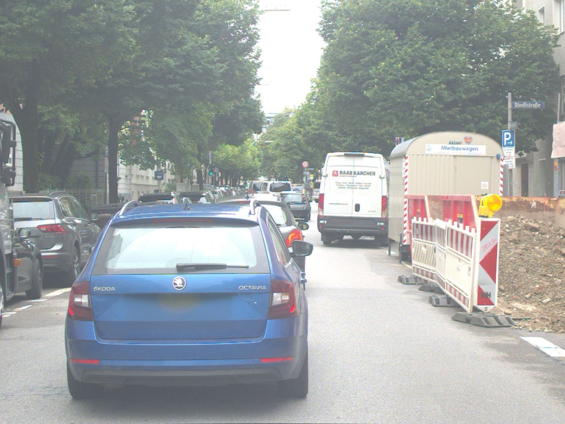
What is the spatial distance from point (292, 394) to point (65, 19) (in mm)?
15714

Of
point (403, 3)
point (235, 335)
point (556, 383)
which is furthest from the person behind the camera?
point (403, 3)

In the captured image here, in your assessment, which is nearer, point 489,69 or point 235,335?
point 235,335

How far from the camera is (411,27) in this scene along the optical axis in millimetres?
41076

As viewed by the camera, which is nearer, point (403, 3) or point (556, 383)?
point (556, 383)

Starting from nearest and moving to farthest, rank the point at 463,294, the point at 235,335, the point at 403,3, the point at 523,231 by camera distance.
the point at 235,335 < the point at 463,294 < the point at 523,231 < the point at 403,3

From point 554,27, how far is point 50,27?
21591 millimetres

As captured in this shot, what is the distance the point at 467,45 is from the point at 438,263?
70.9 ft

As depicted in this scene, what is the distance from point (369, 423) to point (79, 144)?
48822 millimetres

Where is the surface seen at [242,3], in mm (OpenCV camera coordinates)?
(-1203, -6225, 36395)

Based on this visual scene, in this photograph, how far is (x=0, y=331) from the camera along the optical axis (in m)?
12.8

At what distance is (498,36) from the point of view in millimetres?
39546

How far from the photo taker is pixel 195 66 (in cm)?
3597

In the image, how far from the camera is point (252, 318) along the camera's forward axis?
7884 mm

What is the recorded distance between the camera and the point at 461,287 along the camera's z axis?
53.5ft

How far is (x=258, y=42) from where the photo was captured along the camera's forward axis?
122 ft

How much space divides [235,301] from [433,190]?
1880 centimetres

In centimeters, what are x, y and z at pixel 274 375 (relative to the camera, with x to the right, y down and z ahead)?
(-5, 105, 784)

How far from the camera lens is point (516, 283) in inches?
623

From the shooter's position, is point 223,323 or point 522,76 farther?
point 522,76

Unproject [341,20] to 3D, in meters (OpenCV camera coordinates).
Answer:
(2.05, -6.61, 42.13)

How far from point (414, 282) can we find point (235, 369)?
516 inches

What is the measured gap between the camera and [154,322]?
7.84 metres
